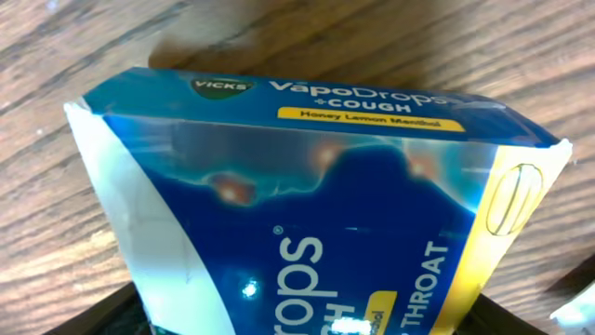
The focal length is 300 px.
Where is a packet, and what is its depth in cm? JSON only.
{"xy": [353, 232], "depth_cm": 5.4}
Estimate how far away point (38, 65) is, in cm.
7.1
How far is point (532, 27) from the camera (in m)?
0.068
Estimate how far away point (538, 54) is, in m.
0.071
